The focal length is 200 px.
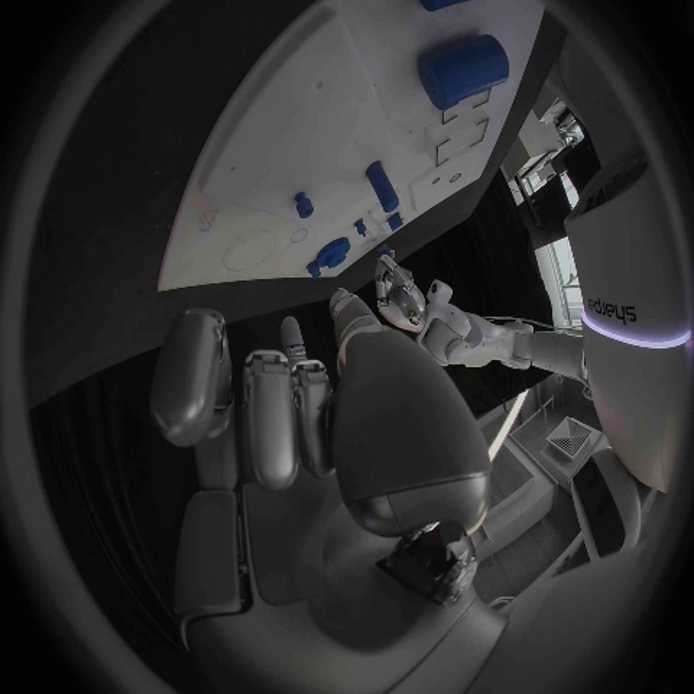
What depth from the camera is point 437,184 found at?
242 millimetres

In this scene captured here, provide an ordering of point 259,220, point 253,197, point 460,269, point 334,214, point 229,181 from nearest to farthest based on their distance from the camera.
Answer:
point 229,181 → point 253,197 → point 259,220 → point 334,214 → point 460,269

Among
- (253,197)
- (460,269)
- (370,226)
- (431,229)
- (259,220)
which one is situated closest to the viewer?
(253,197)

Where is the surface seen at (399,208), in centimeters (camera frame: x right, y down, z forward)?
(9.3, -17.7, 27.5)

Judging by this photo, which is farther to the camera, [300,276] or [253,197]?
[300,276]

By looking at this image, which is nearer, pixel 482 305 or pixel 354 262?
pixel 354 262

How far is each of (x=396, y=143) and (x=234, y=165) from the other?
0.494ft

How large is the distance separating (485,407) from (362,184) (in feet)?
5.23

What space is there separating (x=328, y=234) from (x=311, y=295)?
0.943ft

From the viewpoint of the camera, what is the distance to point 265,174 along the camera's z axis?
10.1 cm

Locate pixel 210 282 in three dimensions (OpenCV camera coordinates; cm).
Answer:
(-15.3, -5.9, 19.0)

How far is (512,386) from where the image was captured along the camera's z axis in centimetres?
111.6

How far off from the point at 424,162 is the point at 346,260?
0.25 m

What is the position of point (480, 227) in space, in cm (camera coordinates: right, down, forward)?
(105.6, -72.4, 115.4)

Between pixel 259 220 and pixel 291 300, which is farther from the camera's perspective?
pixel 291 300

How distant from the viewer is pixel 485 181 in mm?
317

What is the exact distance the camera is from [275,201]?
0.13 metres

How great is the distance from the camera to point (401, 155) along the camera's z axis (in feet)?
0.54

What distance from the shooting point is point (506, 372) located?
1.13 metres

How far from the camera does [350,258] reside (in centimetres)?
41.1

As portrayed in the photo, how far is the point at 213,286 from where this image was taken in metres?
0.21

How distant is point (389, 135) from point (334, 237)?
0.17 metres

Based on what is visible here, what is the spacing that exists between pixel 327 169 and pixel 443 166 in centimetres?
18.6
